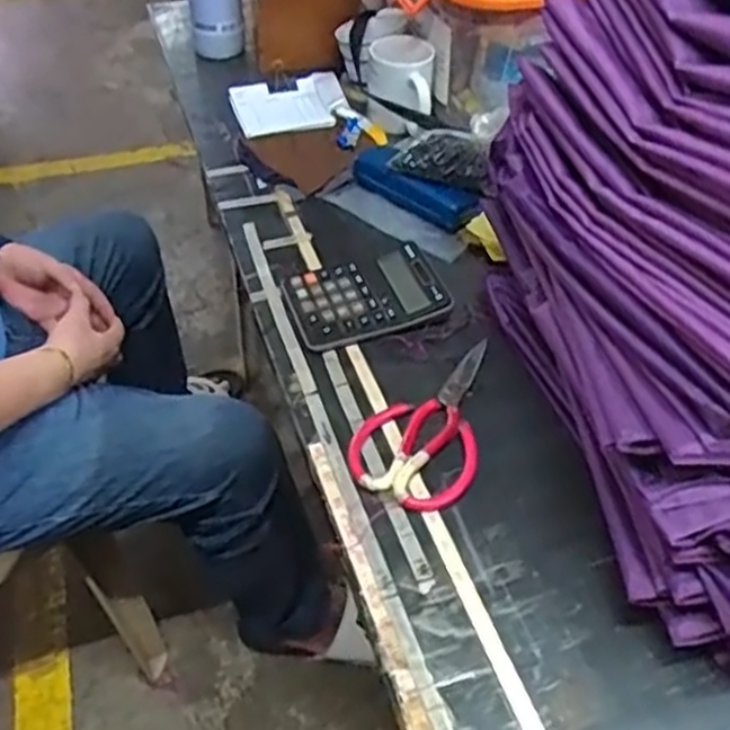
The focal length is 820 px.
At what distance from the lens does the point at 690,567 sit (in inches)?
20.58

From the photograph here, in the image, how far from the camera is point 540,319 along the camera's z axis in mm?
680

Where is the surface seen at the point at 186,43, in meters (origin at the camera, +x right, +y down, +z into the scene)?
(-0.263, -0.474, 1.168)

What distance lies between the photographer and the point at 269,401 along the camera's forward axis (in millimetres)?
1727

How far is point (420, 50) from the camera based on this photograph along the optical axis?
0.975m

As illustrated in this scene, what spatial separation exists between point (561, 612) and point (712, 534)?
125mm

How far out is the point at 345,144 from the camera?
3.158 ft

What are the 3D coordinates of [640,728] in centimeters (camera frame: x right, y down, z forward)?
(17.0, 22.3, 52.7)

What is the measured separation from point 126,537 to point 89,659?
194 millimetres

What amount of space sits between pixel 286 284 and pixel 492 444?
260 millimetres

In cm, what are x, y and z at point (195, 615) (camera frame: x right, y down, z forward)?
(-28.0, 41.1, 139.3)

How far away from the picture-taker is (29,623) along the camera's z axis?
1.407 m

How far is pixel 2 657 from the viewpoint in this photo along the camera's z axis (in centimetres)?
140.0

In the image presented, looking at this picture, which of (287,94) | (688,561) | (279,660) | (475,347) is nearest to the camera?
(688,561)

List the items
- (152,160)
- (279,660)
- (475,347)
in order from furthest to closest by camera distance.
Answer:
1. (152,160)
2. (279,660)
3. (475,347)

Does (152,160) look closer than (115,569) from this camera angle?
No

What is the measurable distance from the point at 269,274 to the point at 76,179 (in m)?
1.664

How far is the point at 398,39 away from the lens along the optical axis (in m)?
0.990

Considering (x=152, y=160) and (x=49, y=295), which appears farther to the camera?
(x=152, y=160)

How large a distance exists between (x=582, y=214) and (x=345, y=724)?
3.129 ft

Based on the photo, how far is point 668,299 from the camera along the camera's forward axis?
54.5 cm

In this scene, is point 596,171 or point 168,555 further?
point 168,555

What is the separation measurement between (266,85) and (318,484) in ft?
2.004
